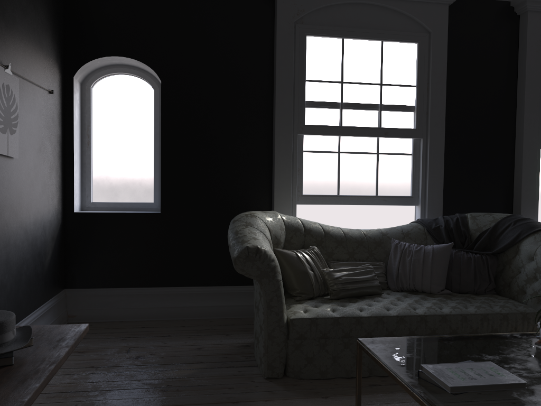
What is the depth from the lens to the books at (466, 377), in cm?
179.3
